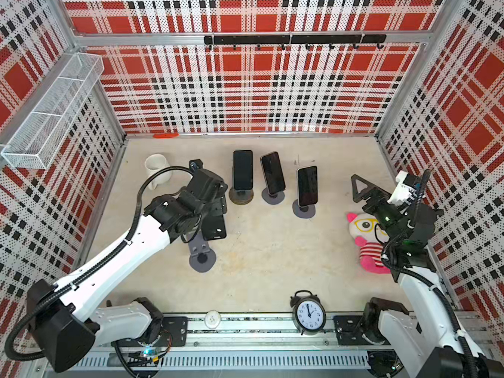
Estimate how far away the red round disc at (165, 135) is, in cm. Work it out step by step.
Edge pixels: (151, 135), (179, 135)
Physical span ~ 12.5 cm
Span in pixels = 179 - 151 = 28 px
Focal length ~ 270 px
Distance from the camera = focal length * physical span / span in pixels = 270 * 12.5 / 28 = 120.5 cm
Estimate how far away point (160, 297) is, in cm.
82.0
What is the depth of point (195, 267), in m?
0.87
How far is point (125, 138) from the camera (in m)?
1.26
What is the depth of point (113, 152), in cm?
123.4
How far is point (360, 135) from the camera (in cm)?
125.6
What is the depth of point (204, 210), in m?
0.61
